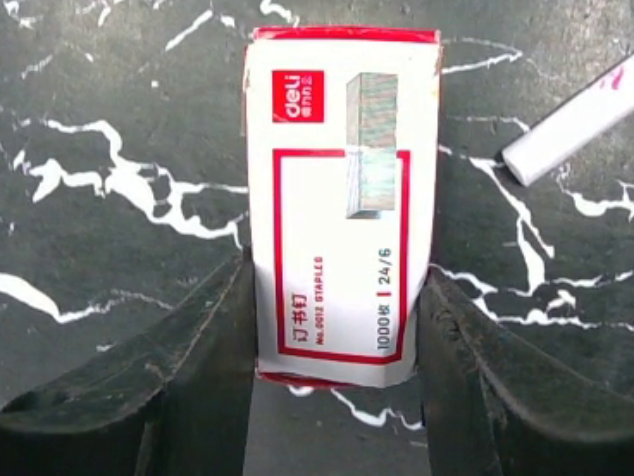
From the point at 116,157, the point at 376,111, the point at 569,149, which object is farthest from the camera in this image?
the point at 116,157

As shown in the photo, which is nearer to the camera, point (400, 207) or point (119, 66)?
point (400, 207)

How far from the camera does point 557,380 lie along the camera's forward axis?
85 millimetres

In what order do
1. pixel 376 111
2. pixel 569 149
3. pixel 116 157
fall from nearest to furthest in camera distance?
pixel 376 111, pixel 569 149, pixel 116 157

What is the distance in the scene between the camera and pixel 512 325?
197 millimetres

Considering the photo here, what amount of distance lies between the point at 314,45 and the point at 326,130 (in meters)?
0.02

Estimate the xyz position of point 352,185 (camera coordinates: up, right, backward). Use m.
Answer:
(0.010, 0.007, -0.130)

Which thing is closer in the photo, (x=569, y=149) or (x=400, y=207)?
(x=400, y=207)

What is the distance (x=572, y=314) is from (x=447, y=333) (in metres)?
0.11

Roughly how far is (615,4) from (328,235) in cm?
11.3

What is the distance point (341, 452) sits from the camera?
210mm

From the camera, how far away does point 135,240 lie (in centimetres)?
20.7

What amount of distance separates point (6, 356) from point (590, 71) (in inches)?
7.71

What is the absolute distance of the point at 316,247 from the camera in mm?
134

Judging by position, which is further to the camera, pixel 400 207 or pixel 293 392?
pixel 293 392

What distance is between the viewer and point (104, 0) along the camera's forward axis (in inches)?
7.73

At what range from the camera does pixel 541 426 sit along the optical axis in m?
0.06

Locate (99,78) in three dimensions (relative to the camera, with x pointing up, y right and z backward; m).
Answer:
(0.047, -0.064, -0.200)

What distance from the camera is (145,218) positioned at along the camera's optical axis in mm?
205

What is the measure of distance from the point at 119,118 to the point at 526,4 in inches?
4.80

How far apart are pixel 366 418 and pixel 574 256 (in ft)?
0.26

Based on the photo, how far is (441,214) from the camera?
0.20m

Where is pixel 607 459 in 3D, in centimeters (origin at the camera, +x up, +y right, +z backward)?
(-1.4, 1.9, -4.4)
